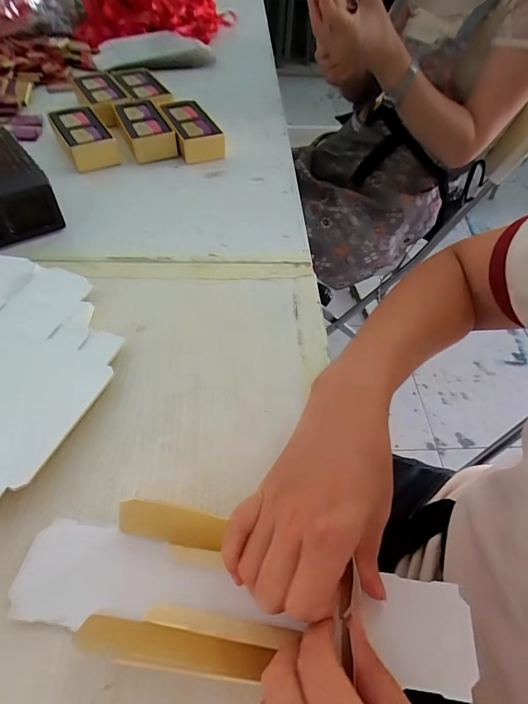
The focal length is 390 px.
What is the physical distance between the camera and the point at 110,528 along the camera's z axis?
9.42 inches

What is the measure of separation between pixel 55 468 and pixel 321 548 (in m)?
0.179

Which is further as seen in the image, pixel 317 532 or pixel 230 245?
pixel 230 245

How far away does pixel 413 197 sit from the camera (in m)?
0.771

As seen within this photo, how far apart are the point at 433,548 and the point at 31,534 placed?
304mm

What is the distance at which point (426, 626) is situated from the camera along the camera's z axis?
0.217m

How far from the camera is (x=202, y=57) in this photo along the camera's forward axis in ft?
2.413

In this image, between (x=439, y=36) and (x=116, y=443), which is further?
(x=439, y=36)

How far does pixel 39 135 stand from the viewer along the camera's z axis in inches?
21.25

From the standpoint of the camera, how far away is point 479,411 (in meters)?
1.226

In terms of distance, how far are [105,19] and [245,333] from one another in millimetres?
873

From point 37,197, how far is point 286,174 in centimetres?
29.6

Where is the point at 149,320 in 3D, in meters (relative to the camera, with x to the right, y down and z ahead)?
(-0.102, -0.028, 0.348)

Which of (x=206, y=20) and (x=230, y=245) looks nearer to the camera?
(x=230, y=245)

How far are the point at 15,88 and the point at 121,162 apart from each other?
29.0 centimetres

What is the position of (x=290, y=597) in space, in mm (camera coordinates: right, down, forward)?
(12, 116, 183)

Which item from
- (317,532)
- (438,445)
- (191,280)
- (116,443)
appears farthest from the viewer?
(438,445)

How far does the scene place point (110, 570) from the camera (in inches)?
8.82

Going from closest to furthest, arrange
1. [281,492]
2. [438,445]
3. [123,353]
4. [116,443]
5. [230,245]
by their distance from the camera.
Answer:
[281,492]
[116,443]
[123,353]
[230,245]
[438,445]

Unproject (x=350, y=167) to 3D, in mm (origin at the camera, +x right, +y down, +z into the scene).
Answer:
(179, -386, 819)

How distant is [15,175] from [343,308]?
1.232 metres

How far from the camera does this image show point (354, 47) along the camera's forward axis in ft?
2.039

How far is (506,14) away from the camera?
59.1cm
